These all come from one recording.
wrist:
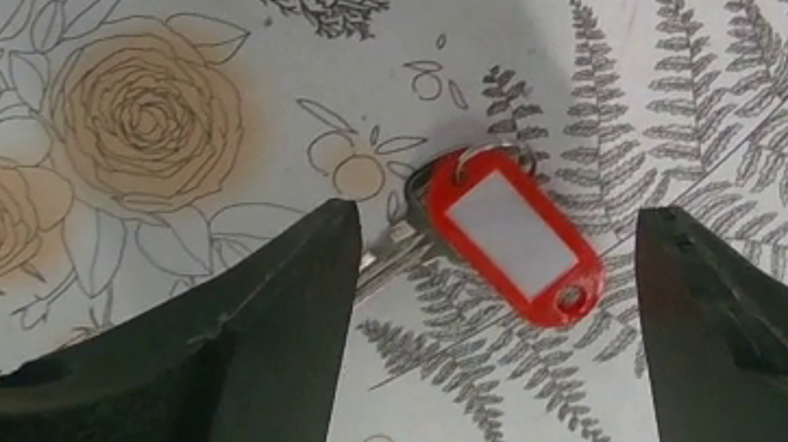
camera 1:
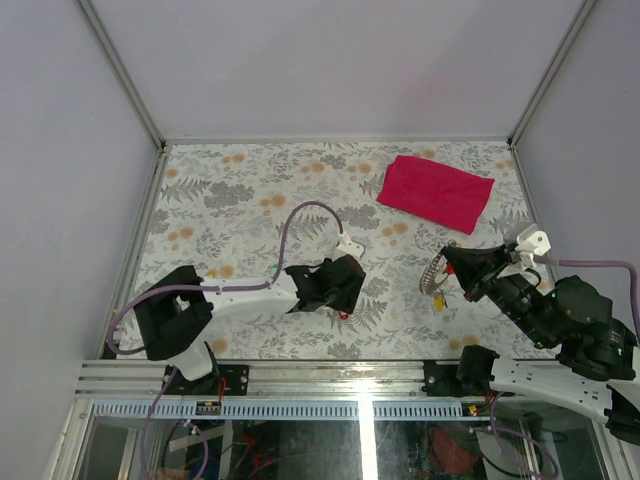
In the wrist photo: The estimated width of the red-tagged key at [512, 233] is 0.023 m.
